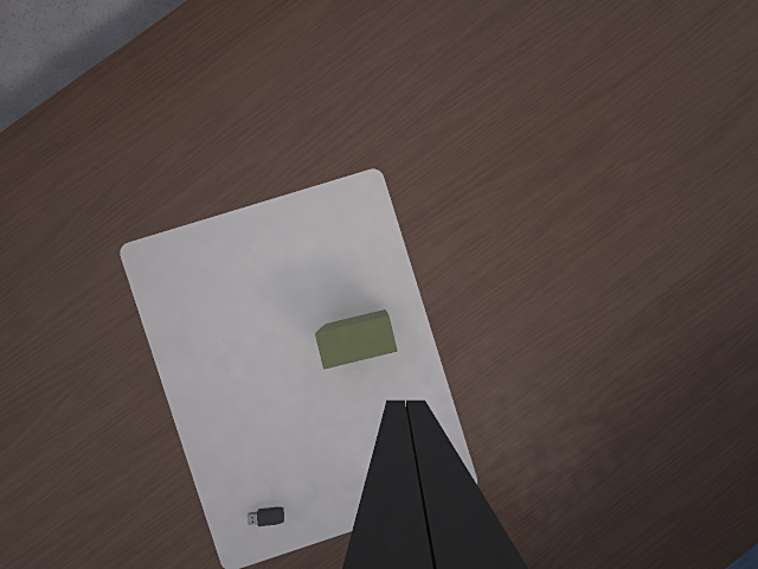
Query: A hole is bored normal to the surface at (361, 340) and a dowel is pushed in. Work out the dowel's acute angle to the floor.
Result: ~90°
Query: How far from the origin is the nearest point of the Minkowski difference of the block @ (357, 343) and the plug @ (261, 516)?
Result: ~19.0 centimeters
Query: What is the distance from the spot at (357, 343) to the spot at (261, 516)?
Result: ~24.8 centimeters
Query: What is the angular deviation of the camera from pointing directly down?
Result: ~2°
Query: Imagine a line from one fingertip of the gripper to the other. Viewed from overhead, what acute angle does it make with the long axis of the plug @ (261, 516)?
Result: ~5°
